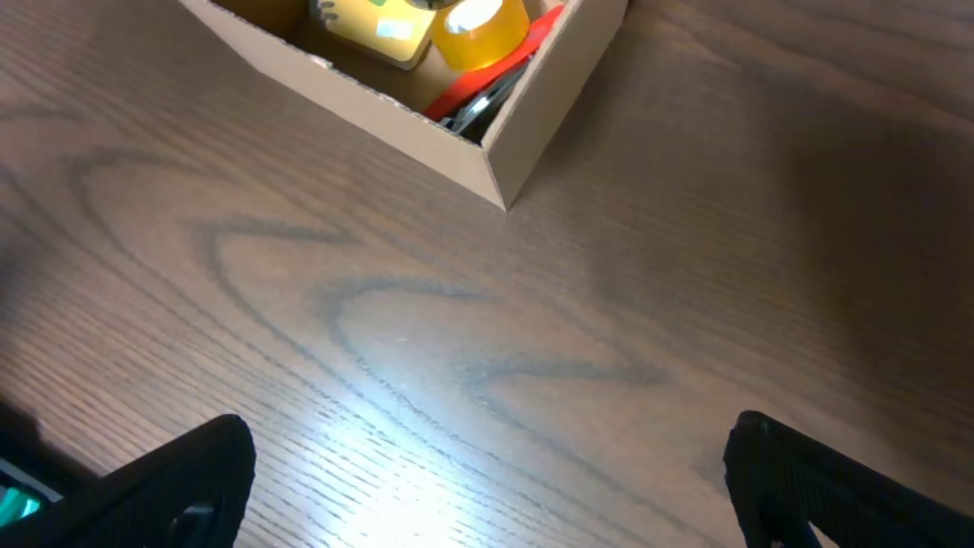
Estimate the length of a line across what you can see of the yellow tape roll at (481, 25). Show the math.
Actual size ~ 5.1 cm
Edge pixels: (432, 35), (525, 35)
Apparent size = 525 - 432 = 93 px
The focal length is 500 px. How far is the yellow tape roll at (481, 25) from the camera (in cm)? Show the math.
Depth = focal length * actual size / apparent size = 500 * 5.1 / 93 = 27.4 cm
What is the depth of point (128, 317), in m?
0.315
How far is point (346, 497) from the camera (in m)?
0.284
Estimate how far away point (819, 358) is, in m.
0.259
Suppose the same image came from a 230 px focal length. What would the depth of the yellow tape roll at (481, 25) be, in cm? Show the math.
Depth = focal length * actual size / apparent size = 230 * 5.1 / 93 = 12.6 cm
